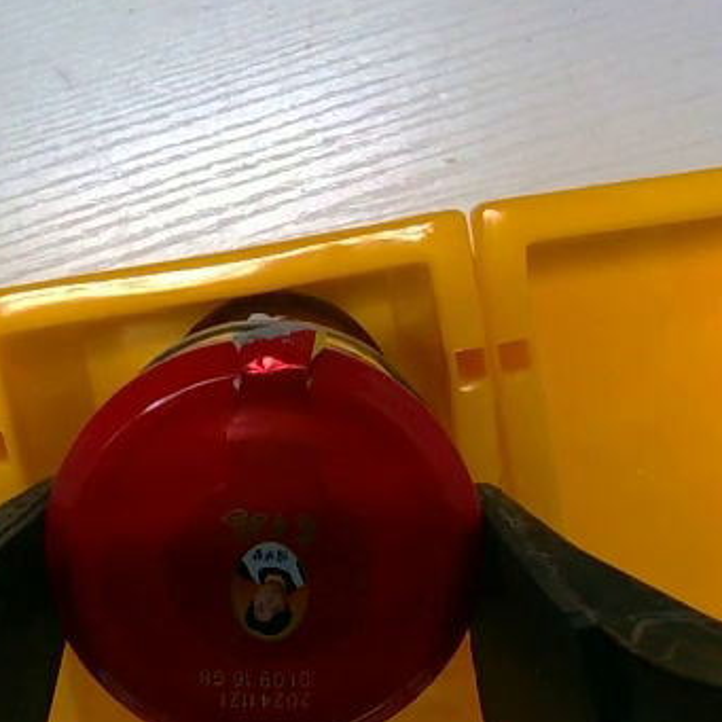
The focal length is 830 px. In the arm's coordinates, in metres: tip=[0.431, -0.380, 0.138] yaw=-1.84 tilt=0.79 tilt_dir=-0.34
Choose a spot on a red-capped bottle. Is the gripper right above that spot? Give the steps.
Red-capped bottle: at (265, 513)
Spot straight below the gripper: (269, 499)
Error right in the image ~ 0.000 m
Error up in the image ~ 0.005 m
Image right, in the arm's axes = (cos(yaw), sin(yaw)) = (cos(-1.84), sin(-1.84)) = (-0.266, -0.964)
Image up, in the arm's axes = (-sin(yaw), cos(yaw)) = (0.964, -0.266)
Move = error right * image right + error up * image up = 0.000 * (-0.266, -0.964) + 0.005 * (0.964, -0.266) = (0.005, -0.001) m
New position = tip + move = (0.431, -0.380) + (0.005, -0.001) = (0.436, -0.381) m
Length of the move = sqrt(0.005**2 + (-0.001)**2) = 0.005 m
Lined up (within 0.02 m)? 0.005 < 0.02, so yes
